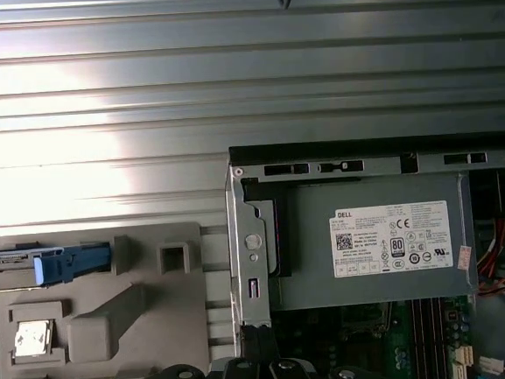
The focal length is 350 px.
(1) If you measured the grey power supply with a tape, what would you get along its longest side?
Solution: around 119 mm
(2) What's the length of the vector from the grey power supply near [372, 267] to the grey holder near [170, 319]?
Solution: around 225 mm
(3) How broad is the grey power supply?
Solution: around 77 mm
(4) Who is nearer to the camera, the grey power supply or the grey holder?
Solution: the grey power supply
